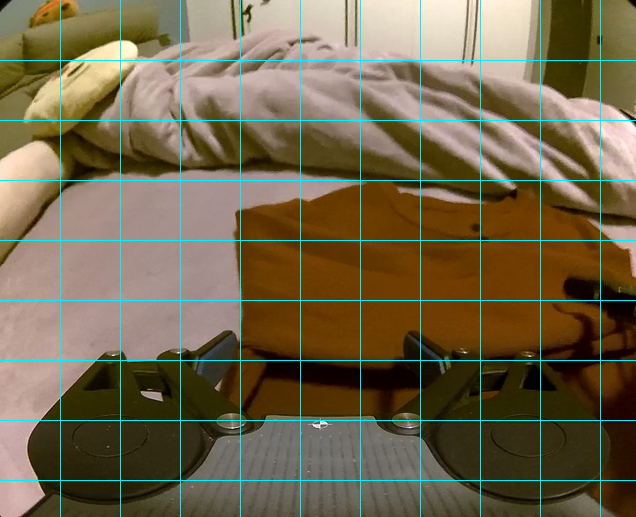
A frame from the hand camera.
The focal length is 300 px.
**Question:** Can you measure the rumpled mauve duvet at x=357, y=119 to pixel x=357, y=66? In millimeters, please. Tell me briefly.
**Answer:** About 192mm apart.

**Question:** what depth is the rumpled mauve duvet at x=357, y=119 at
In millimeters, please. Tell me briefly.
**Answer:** About 343mm from the camera.

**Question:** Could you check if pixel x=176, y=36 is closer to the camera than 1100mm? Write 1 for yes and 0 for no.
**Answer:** 0

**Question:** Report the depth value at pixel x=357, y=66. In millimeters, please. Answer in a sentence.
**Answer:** The camera is 440mm from pixel x=357, y=66.

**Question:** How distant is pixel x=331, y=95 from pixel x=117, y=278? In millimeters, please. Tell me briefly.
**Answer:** roughly 339mm

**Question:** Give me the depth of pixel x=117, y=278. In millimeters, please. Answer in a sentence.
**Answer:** The depth is 251mm.

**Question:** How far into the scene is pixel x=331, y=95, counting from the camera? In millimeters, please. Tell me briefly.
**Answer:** Roughly 349mm from the viewpoint.

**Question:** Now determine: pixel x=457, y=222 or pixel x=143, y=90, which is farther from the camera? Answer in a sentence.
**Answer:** Pixel x=143, y=90 is further away.

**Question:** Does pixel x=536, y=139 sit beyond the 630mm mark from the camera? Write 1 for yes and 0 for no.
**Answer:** 0

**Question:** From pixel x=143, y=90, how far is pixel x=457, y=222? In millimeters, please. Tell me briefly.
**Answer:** Approximately 510mm.

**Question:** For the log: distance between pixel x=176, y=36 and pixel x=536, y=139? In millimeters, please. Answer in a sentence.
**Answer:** It comes to 2357mm.

